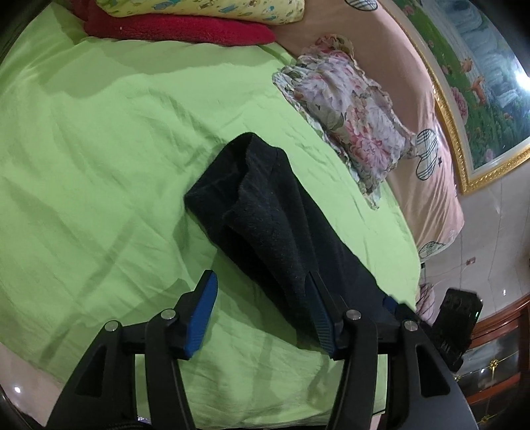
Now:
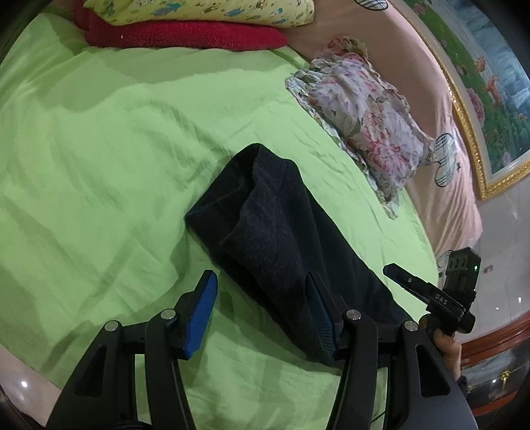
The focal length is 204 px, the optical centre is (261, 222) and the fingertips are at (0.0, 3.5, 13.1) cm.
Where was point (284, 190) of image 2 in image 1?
[275, 175]
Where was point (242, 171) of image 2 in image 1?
[234, 158]
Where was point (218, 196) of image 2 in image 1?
[213, 179]
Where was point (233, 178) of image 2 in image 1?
[226, 164]
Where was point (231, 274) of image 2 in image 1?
[227, 253]
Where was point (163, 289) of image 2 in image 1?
[166, 263]
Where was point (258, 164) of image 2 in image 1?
[251, 151]
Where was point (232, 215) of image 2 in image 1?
[227, 197]
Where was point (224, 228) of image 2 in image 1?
[220, 208]
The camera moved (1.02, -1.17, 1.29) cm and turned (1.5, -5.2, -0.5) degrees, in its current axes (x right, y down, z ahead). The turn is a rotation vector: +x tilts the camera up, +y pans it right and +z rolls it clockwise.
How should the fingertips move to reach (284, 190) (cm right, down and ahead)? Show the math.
Match in image 1: (275, 175)
Lens distortion: small
Corrected for the turn = (275, 175) rotated by (-1.5, 5.2, 0.5) degrees = (294, 180)
Shift in x = 294 − 284 = 10 px
Pixels from centre = 294 − 261 = 33 px
Depth = (focal length × move right − pixels from centre × move ahead) / shift = (204 × 1.02 − 33 × 1.29) / 10 = (208.08 − 42.57) / 10 = 165.51 / 10 = 16.6 cm
Right of the camera = (x − centre x) × depth / focal length = (284 − 261) × 16.6 / 204 = 1.9 cm
Down from the camera = (y − centre y) × depth / focal length = (190 − 222) × 16.6 / 204 = -2.6 cm
Offset = (right, down, depth) − fingertips = (1.9, -2.6, 16.6) − (0.0, 3.5, 13.1) = (1.9, -6.1, 3.5) cm
Would closing now pinch that exact spot? no
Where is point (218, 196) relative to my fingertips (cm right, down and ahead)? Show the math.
Match in image 1: (213, 179)
Lens distortion: small
Corrected for the turn = (213, 179) rotated by (-1.5, 5.2, 0.5) degrees = (233, 185)
Shift in x = 233 − 218 = 15 px
Pixels from centre = 233 − 261 = -28 px
Depth = (focal length × move right − pixels from centre × move ahead) / shift = (204 × 1.02 − (-28) × 1.29) / 15 = (208.08 − (-36.12)) / 15 = 244.2 / 15 = 16.3 cm
Right of the camera = (x − centre x) × depth / focal length = (218 − 261) × 16.3 / 204 = -3.4 cm
Down from the camera = (y − centre y) × depth / focal length = (196 − 222) × 16.3 / 204 = -2.1 cm
Offset = (right, down, depth) − fingertips = (-3.4, -2.1, 16.3) − (0.0, 3.5, 13.1) = (-3.4, -5.6, 3.2) cm
Would closing now pinch that exact spot? no
